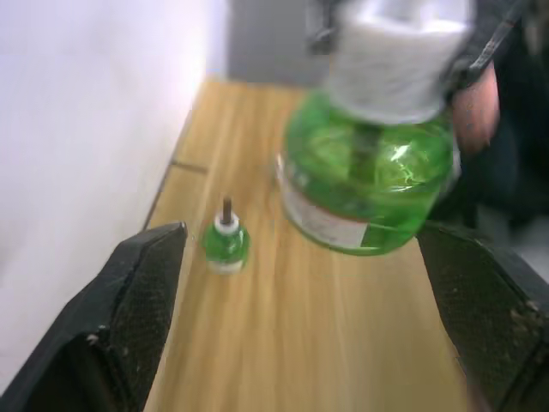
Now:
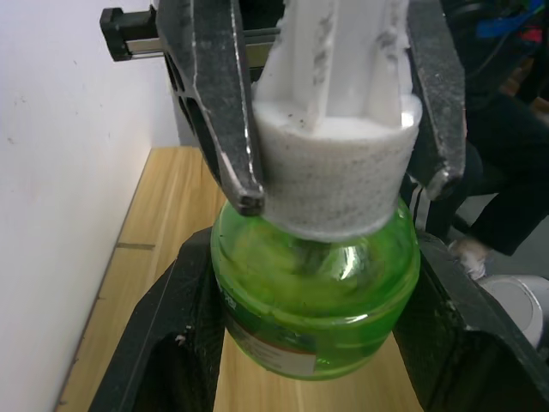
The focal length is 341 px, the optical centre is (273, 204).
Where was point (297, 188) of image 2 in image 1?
moved
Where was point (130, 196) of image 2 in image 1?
[185, 121]
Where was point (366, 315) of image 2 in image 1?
moved
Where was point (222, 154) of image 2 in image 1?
moved
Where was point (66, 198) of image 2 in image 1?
[141, 106]
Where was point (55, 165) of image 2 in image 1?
[136, 70]
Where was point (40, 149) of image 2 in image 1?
[127, 51]
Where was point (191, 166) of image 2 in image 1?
[245, 100]
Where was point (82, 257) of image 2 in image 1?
[147, 167]
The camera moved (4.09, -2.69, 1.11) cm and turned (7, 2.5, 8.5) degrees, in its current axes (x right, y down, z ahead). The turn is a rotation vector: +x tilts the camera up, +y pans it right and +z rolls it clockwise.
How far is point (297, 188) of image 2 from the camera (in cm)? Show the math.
Same point in image 1: it moved, so can't triangulate
Estimated depth ≈ 5.2 cm
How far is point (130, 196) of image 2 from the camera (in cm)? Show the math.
Same point in image 1: (185, 121)
Lens distortion: small
Without the rotation = (185, 121) rotated by (-7, -2.5, -8.5) degrees = (163, 178)
Disparity in x = 163 − 130 = 33 px
Pixels from centre = 163 − 273 = -110 px
Depth = (focal length × move right − pixels from centre × move ahead) ÷ disparity = (341 × 4.09 − (-110) × 1.11) ÷ 33 = (1394.69 − (-122.1)) ÷ 33 = 1516.79 ÷ 33 = 46.0 cm
